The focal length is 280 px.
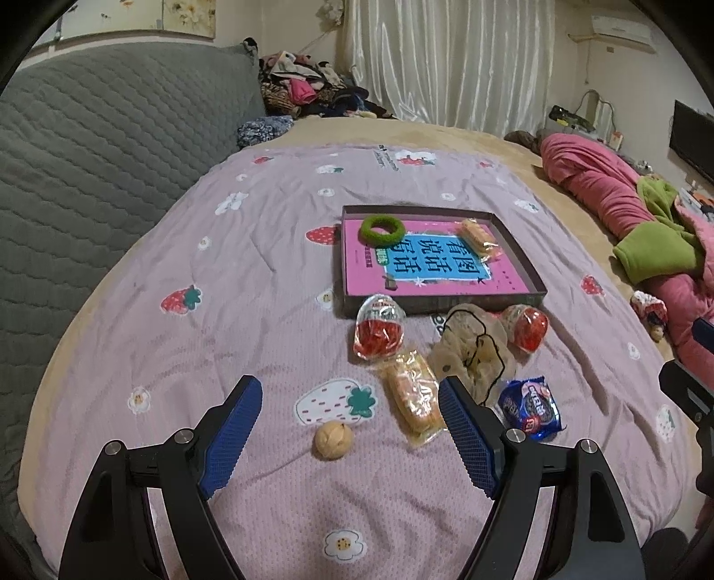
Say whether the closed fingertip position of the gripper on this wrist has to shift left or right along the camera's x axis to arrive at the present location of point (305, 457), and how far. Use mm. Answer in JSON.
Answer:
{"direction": "left", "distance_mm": 43}

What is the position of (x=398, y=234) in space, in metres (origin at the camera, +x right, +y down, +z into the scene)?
(0.074, -0.116, 0.438)

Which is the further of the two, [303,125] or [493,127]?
[493,127]

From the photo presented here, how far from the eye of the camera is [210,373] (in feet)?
0.90

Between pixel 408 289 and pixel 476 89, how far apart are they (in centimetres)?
279.3

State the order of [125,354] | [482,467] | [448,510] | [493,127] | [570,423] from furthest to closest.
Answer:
[493,127], [125,354], [570,423], [448,510], [482,467]

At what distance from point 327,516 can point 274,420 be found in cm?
10.6

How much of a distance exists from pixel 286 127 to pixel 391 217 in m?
1.06

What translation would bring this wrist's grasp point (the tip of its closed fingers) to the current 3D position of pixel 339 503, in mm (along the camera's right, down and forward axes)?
(-11, 131, 59)

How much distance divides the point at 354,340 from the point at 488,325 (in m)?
0.15

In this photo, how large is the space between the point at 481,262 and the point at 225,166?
75.6 centimetres

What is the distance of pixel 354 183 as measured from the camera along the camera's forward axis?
0.60 meters

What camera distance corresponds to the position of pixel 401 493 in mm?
194

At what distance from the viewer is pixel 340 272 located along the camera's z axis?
1.310ft

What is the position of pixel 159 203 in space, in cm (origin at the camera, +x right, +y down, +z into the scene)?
(-51.8, -27.5, 56.8)

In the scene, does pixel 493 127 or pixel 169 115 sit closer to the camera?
pixel 169 115

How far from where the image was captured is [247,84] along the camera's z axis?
102.6 cm

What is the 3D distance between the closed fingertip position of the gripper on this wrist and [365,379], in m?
0.15

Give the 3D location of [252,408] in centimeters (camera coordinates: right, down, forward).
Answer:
(-4.2, 4.3, 10.5)

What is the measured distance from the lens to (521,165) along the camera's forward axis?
2.952ft

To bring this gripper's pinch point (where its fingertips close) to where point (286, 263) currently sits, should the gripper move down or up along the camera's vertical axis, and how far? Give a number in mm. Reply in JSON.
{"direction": "up", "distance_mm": 99}

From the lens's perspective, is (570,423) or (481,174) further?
(481,174)

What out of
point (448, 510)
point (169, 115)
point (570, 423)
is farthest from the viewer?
point (169, 115)

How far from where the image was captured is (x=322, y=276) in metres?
0.39

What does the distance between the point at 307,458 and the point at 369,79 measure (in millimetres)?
2682

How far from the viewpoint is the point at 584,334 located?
0.30 m

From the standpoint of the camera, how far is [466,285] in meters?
0.39
